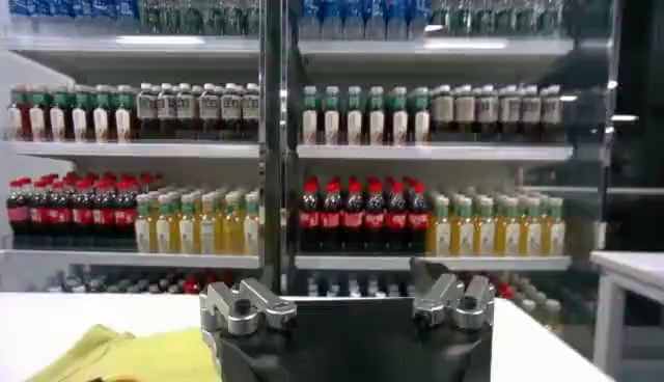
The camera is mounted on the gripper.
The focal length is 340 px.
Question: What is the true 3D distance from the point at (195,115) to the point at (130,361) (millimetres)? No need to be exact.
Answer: approx. 936mm

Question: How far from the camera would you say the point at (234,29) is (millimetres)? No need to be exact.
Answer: approx. 1169mm

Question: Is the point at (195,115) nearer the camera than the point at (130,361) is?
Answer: no

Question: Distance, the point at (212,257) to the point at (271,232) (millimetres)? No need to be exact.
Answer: approx. 238mm

